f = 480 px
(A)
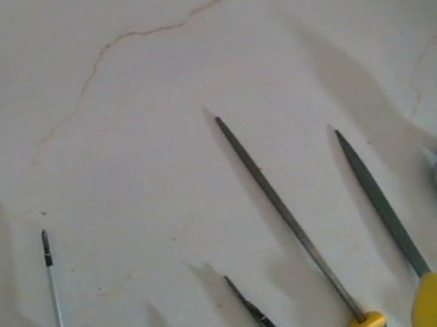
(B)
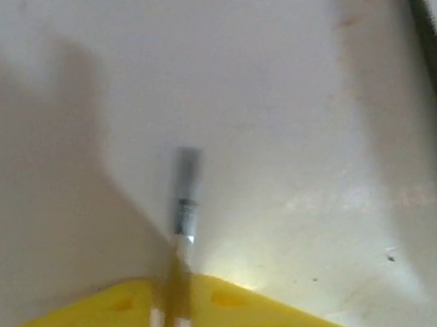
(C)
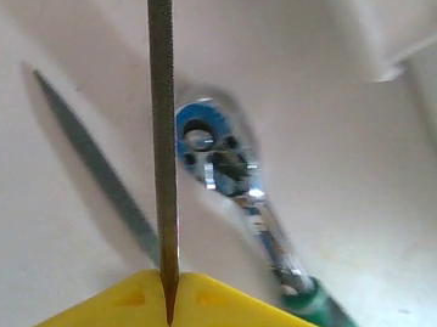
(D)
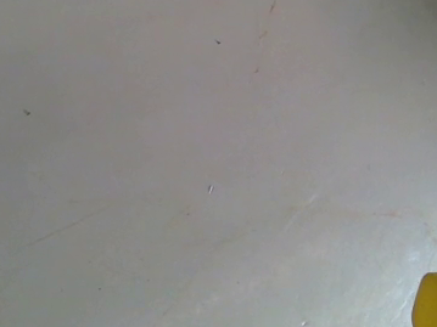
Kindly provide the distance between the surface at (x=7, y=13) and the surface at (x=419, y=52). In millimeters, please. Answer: 145 mm
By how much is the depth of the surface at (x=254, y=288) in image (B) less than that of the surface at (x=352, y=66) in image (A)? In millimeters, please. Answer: 147 mm
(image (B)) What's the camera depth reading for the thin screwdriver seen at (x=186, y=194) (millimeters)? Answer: 84 mm
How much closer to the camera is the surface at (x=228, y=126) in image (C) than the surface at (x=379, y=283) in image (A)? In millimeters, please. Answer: 79 mm
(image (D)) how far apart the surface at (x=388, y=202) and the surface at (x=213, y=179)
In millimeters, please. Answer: 72 mm
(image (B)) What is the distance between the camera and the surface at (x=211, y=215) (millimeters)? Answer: 86 mm
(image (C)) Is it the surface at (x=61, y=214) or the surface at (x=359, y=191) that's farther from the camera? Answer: The surface at (x=359, y=191)
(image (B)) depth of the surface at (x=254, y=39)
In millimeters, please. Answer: 74 mm
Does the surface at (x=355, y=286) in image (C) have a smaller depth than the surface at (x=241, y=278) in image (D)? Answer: No
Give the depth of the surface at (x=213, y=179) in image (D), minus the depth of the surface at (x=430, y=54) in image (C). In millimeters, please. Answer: -34 mm
